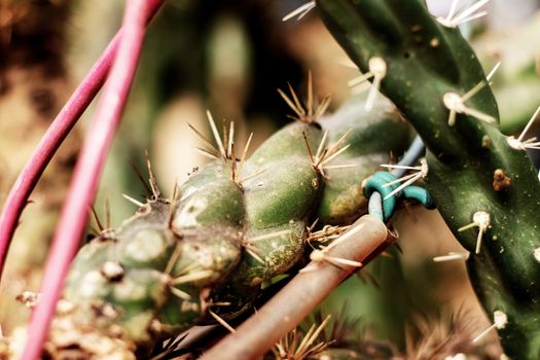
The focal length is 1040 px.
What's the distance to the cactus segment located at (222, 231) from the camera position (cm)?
Estimated at 35.8 centimeters.

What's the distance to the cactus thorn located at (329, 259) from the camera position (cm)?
Estimated at 35.9 centimeters.

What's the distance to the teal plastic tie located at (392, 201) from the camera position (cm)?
Estimated at 40.2 centimeters.

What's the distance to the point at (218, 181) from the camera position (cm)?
Estimated at 37.2 centimeters.

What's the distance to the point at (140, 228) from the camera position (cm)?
Estimated at 34.6 centimeters.

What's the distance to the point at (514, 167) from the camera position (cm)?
Estimated at 39.0 centimeters.

